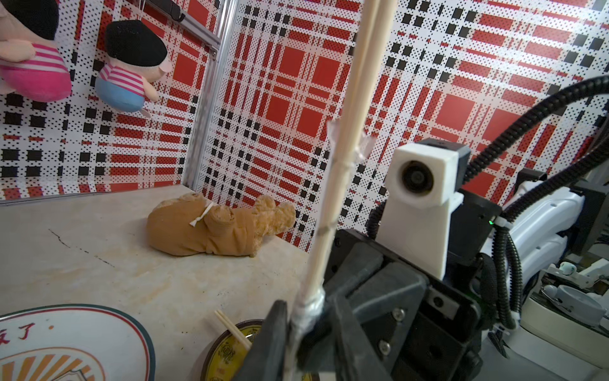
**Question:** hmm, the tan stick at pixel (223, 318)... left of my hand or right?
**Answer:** left

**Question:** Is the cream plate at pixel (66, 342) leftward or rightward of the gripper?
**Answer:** left

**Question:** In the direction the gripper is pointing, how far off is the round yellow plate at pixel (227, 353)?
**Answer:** approximately 100 mm

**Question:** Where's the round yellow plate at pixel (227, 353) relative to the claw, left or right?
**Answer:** left

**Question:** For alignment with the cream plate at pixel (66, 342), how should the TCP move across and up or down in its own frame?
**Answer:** 268 mm left / 162 mm down

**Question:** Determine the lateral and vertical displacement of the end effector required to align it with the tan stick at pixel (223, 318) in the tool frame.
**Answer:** 125 mm left / 214 mm down

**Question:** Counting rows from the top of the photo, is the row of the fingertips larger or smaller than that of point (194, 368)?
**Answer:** smaller

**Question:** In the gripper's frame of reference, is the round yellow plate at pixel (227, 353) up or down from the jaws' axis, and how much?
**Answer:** 227 mm down

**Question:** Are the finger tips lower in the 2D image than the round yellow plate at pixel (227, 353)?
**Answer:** no

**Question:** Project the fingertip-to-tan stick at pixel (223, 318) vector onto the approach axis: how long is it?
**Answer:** approximately 138 mm

